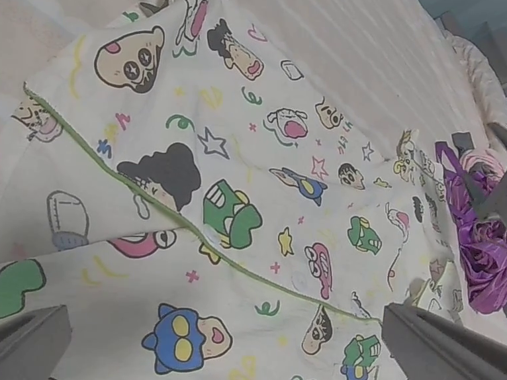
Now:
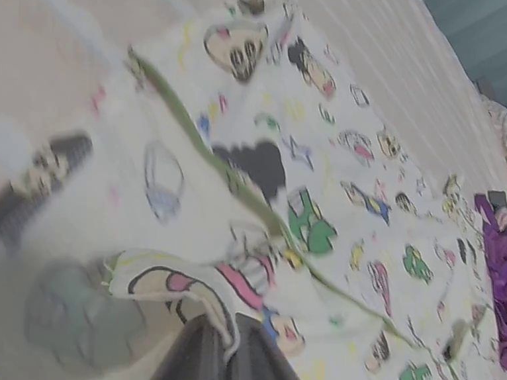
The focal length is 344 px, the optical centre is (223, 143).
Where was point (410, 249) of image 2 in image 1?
[356, 221]
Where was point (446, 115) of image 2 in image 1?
[401, 64]
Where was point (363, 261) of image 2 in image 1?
[297, 245]
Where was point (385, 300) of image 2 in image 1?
[323, 281]
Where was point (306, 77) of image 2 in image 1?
[228, 61]
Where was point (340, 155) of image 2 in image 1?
[267, 139]
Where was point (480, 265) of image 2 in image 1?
[441, 216]
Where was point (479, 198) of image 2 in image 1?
[440, 145]
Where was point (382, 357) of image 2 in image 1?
[323, 336]
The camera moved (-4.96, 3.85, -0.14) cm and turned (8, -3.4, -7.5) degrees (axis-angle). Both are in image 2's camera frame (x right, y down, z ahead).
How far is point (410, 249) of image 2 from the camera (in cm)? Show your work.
Match in image 1: (356, 221)
Lens distortion: too large to triangulate
Depth ≈ 30.3 cm
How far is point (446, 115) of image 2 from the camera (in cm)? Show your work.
Match in image 1: (401, 64)
Lens distortion: too large to triangulate
Depth ≈ 64.7 cm
